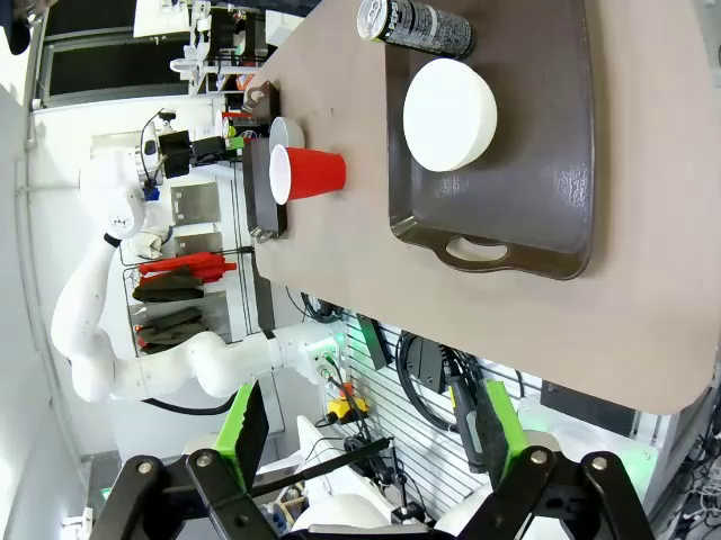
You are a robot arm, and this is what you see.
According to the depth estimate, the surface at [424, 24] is 33 cm from the camera.
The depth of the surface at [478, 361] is 68 cm.
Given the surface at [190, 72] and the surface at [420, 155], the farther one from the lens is the surface at [190, 72].
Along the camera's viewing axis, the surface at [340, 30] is 61 cm out.
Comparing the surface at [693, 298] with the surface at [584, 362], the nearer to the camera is the surface at [693, 298].
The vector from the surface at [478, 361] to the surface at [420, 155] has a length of 41 cm.
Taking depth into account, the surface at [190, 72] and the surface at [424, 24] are 327 cm apart.
